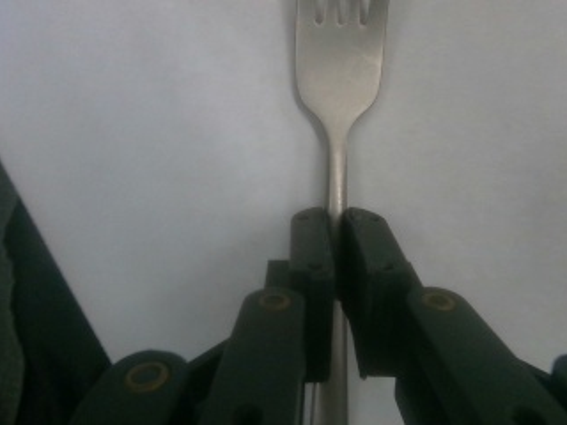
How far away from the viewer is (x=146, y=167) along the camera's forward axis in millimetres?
112

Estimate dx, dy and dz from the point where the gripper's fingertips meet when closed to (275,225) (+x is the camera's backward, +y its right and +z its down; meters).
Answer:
(-0.002, -0.016, -0.003)

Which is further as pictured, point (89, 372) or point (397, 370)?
point (89, 372)

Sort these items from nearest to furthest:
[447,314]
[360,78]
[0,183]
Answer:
[447,314] < [360,78] < [0,183]

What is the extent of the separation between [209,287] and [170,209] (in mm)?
26

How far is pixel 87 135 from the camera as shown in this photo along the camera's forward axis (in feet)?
0.366

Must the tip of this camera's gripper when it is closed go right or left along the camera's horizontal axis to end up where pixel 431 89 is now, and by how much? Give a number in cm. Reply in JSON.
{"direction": "right", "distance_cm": 2.9}

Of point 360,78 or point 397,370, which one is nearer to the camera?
point 397,370

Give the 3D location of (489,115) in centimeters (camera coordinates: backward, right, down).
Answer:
(-11.1, 6.1, -2.9)

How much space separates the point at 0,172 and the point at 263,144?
0.260ft

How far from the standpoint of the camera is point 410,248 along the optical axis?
0.115 meters

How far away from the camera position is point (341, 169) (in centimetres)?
11.1

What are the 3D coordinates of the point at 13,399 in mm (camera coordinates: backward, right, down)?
(-130, -89, 62)

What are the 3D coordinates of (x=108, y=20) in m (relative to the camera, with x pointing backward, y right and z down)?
(-0.108, -0.048, -0.053)

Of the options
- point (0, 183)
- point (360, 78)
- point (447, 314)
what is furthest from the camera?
point (0, 183)

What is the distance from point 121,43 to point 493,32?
0.106 meters

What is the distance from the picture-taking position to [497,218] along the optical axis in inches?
4.49

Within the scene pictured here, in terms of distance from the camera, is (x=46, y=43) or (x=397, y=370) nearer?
(x=397, y=370)

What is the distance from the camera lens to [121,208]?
0.114 m

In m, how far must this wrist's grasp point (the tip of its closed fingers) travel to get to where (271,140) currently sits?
0.032

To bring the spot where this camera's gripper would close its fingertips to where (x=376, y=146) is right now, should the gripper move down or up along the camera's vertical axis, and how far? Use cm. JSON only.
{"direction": "up", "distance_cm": 2.6}

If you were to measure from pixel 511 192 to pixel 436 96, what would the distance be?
3.7 cm

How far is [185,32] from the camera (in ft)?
0.357

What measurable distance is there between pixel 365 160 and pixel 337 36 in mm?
36

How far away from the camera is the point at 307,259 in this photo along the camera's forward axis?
0.246ft

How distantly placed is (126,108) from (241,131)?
33 millimetres

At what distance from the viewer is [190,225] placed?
0.374ft
